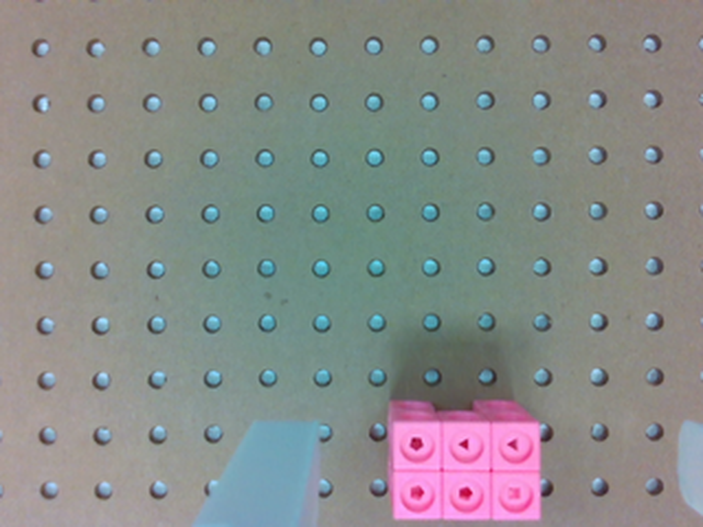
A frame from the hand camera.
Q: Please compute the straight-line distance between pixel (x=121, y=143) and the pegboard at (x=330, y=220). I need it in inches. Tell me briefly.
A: Roughly 5.1 inches.
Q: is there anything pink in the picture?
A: yes, there's something pink near the bottom.
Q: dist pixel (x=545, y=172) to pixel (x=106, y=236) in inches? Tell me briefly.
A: Just about 10.2 inches.
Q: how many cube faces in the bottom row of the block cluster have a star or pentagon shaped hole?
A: two of them have a star or pentagon shaped hole.
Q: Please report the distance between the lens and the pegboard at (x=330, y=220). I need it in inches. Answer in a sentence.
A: It's about 15.5 inches away.
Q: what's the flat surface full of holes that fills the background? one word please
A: pegboard
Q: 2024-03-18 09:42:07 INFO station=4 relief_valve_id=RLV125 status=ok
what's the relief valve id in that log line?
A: the relief valve id is RLV125.
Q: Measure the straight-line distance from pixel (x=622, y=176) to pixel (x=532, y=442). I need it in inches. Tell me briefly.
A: Around 6.4 inches.
